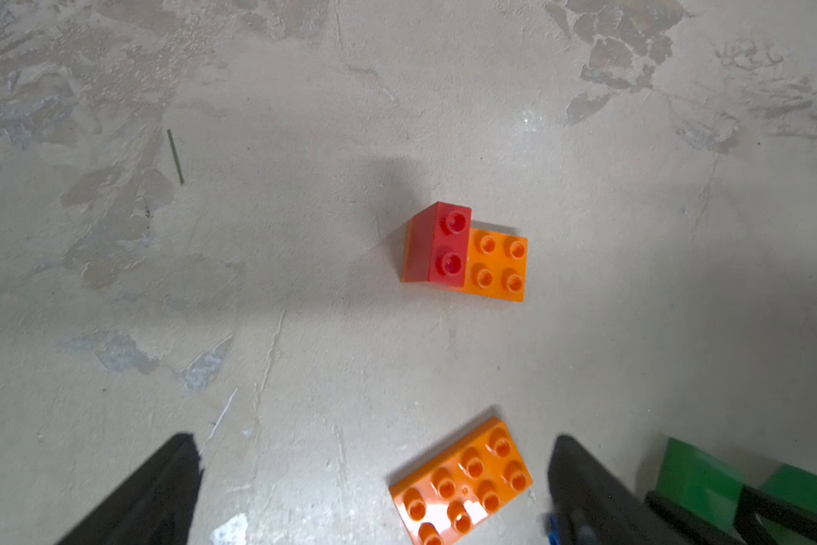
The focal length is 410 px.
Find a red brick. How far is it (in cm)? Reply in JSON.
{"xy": [446, 244], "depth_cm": 17.4}
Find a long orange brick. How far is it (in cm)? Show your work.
Location: (463, 488)
Opposite edges: (403, 525), (517, 446)
Apparent span = sqrt((517 - 403)^2 + (525 - 446)^2) = 139 px
Real span: about 6.3 cm
Depth = focal length * real span / apparent span = 410 * 6.3 / 139 = 18.6 cm
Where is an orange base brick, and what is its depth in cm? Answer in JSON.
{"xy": [501, 264], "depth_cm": 20.6}
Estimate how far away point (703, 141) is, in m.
0.253
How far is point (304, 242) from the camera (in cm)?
20.5
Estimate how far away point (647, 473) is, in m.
0.216
